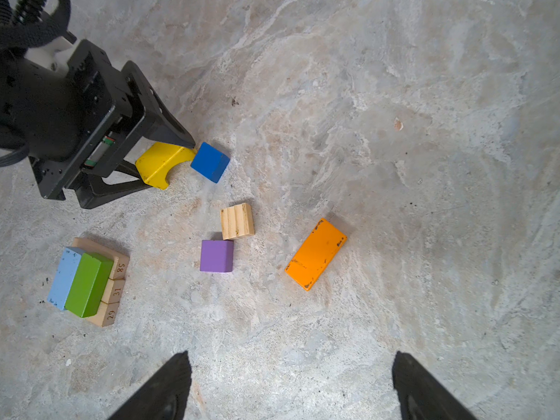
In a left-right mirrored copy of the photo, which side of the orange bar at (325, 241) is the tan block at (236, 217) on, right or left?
Right

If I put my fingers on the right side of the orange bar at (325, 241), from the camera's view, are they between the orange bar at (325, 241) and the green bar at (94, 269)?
No

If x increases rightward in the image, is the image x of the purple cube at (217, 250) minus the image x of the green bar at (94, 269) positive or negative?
Positive

